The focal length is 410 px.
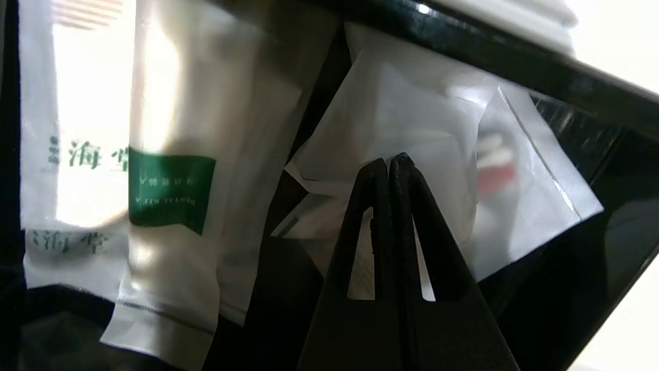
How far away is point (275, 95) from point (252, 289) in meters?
0.073

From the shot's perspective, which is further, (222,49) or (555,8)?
(222,49)

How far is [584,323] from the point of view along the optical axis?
0.425ft

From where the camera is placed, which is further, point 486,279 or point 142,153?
point 486,279

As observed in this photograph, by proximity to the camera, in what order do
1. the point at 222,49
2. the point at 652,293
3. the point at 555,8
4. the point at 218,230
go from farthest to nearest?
the point at 652,293 → the point at 218,230 → the point at 222,49 → the point at 555,8

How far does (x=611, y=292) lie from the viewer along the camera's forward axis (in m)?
0.123

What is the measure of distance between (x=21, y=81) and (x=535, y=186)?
0.525 ft

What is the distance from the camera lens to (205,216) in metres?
0.142

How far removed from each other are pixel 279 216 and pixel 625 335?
0.181 meters

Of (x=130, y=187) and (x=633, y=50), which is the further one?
(x=130, y=187)

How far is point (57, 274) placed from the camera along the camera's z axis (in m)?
0.156

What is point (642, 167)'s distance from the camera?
0.410 feet

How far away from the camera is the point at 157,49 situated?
0.383ft

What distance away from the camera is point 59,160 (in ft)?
0.436

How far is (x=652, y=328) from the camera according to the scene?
190 mm

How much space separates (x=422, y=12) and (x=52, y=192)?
0.127 meters

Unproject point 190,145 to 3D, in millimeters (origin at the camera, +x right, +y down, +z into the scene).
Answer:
(-43, -12, 131)

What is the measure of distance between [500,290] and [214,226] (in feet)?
0.380

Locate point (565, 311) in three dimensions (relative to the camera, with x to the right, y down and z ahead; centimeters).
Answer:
(8.3, 4.4, 13.9)

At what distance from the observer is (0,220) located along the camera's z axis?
15.6 centimetres

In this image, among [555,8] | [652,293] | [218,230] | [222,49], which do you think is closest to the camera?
[555,8]

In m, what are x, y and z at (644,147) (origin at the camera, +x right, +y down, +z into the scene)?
(0.102, -0.012, 0.126)

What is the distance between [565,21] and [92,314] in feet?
0.624
